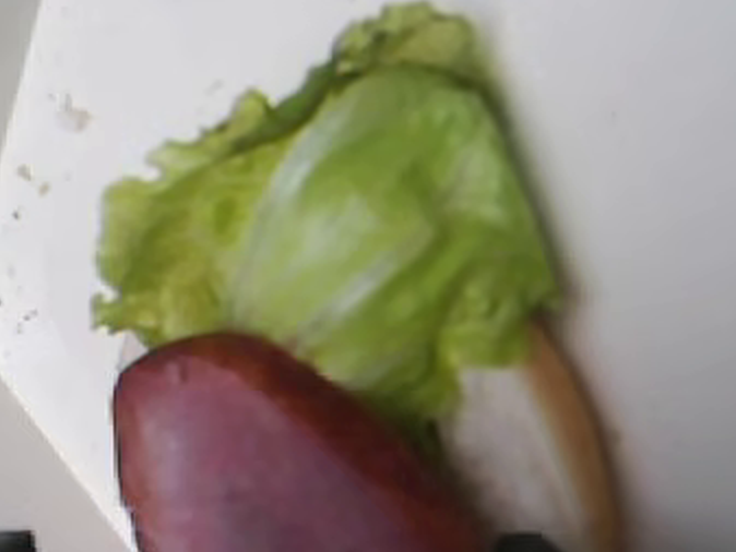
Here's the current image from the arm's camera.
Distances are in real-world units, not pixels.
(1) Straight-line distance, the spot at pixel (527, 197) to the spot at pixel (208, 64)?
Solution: The vector from the spot at pixel (527, 197) to the spot at pixel (208, 64) has a length of 0.062 meters.
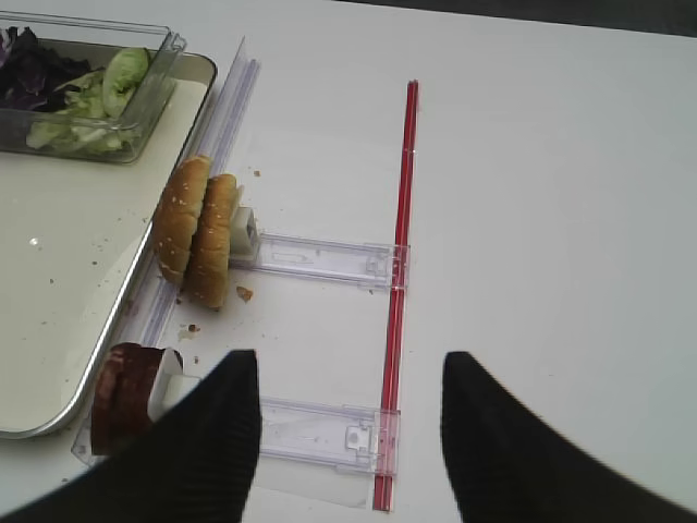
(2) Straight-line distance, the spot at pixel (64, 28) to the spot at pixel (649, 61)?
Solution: The vector from the spot at pixel (64, 28) to the spot at pixel (649, 61) has a length of 0.592 meters.
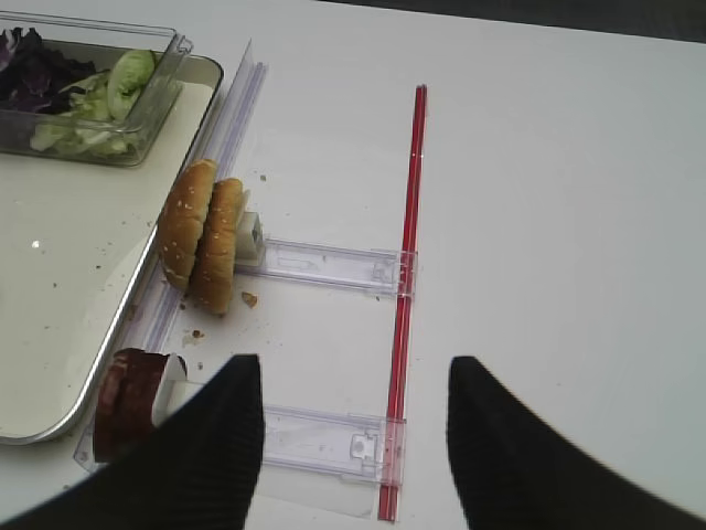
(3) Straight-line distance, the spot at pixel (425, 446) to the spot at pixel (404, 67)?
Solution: The vector from the spot at pixel (425, 446) to the spot at pixel (404, 67) has a length of 0.381 meters.
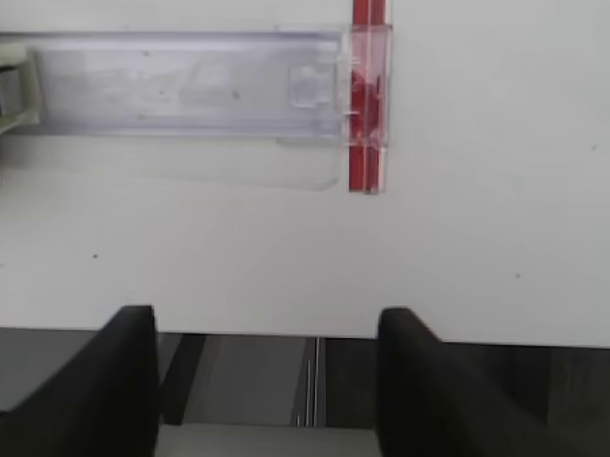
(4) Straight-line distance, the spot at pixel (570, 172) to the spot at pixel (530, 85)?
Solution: The vector from the spot at pixel (570, 172) to the spot at pixel (530, 85) has a length of 0.032 meters.
